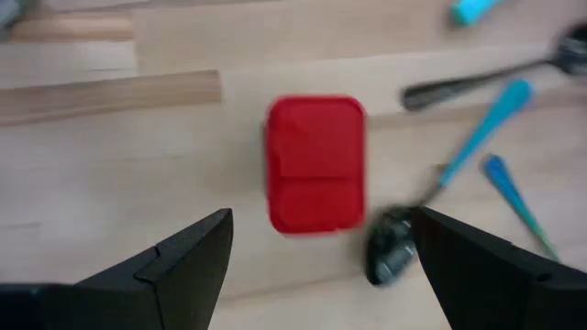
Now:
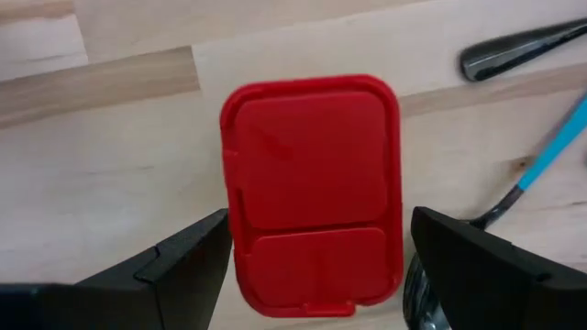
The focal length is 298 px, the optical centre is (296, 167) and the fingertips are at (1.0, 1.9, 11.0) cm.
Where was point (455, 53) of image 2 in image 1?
[400, 91]
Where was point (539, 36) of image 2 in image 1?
[452, 84]
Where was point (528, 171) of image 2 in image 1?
[448, 173]
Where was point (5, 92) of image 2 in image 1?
[69, 92]
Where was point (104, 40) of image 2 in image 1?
[153, 60]
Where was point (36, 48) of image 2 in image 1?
[100, 61]
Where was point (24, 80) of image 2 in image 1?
[85, 84]
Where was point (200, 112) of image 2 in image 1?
[221, 117]
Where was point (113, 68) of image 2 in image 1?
[158, 81]
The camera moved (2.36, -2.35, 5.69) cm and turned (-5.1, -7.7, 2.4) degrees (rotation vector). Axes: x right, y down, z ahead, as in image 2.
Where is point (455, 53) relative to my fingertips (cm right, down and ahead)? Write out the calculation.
Match in image 1: (400, 91)
Lens distortion: small
Without the rotation = (400, 91) rotated by (5.1, 7.7, -2.4) degrees = (447, 51)
Shift in x = 447 - 455 = -8 px, too small to triangulate
Depth ≈ 15.0 cm
Right of the camera = (x - centre x) · depth / focal length = (455 - 296) · 15.0 / 298 = 8.0 cm
Down from the camera = (y - centre y) · depth / focal length = (53 - 167) · 15.0 / 298 = -5.7 cm
From the fingertips = (right, down, depth) - fingertips = (8.0, -5.7, 15.0) - (1.0, 1.9, 11.0) = (7.0, -7.6, 4.0) cm
If I closed now, would that point be between the fingertips? no
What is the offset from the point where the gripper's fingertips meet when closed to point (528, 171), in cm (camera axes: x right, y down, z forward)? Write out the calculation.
Match in image 1: (448, 173)
Lens distortion: small
Without the rotation = (448, 173) rotated by (5.1, 7.7, -2.4) degrees = (503, 138)
Shift in y = 138 - 171 = -33 px
Pixels from centre = 138 - 167 = -29 px
Depth = (focal length · move down - pixels from centre · move ahead) / shift = (298 · (-2.35) - (-29) · 5.69) / (-33) = (-700.3 - (-165.01)) / (-33) = -535.29 / (-33) = 16.2 cm
Right of the camera ≈ 12.8 cm
Down from the camera ≈ 0.2 cm
From the fingertips = (right, down, depth) - fingertips = (12.8, 0.2, 16.2) - (1.0, 1.9, 11.0) = (11.8, -1.7, 5.2) cm
If I closed now, would that point be between the fingertips? no
